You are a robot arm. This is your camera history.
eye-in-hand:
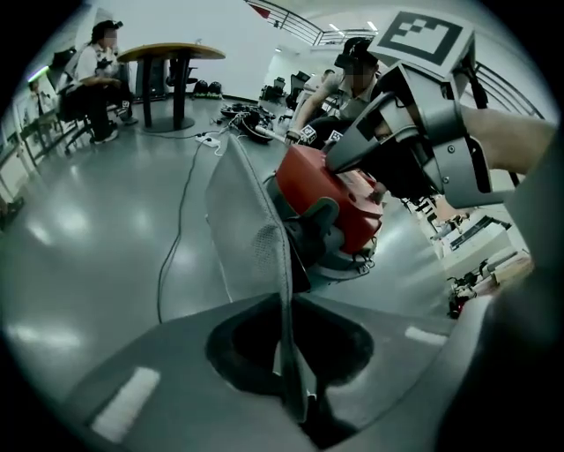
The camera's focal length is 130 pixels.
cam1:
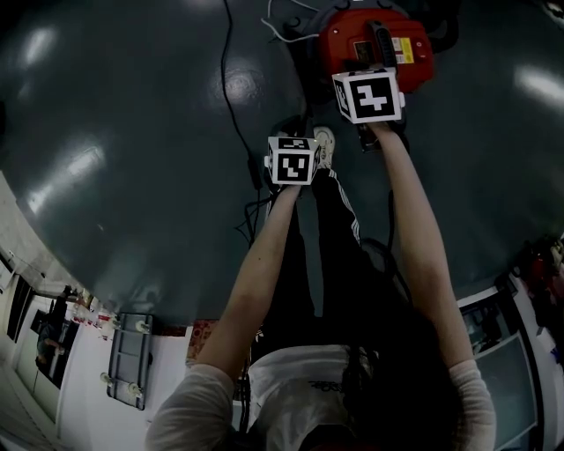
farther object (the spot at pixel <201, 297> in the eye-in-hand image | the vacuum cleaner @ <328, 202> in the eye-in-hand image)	spot at pixel <201, 297> in the eye-in-hand image
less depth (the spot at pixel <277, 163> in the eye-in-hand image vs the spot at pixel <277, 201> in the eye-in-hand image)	spot at pixel <277, 201> in the eye-in-hand image
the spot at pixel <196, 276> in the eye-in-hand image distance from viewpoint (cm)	38
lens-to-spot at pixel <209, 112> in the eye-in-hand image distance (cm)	133
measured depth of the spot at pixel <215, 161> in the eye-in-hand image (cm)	74
